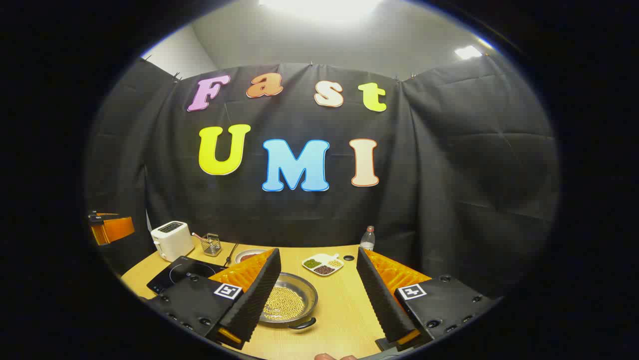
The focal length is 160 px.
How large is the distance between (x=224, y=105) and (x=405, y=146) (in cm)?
115.1

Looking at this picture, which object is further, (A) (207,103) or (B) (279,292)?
(A) (207,103)

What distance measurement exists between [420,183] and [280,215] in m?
0.813

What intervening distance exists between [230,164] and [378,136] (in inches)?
34.43

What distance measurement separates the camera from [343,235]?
2.914ft

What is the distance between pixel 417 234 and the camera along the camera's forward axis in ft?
2.538

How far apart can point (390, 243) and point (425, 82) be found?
4.111 feet

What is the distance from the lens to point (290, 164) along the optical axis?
0.821 meters

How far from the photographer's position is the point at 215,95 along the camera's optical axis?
0.737m

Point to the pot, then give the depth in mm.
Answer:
[287, 302], 379 mm

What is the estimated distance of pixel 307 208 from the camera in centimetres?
85.2

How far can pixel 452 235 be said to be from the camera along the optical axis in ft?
1.878

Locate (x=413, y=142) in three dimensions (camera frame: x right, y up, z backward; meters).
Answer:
(0.584, 0.297, -0.854)

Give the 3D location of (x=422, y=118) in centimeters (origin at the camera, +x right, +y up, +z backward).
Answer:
(64.2, 46.5, -78.1)

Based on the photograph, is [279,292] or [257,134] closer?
[279,292]

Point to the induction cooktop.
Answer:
(182, 272)

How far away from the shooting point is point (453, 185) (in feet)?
2.026

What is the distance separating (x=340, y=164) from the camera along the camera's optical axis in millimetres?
864
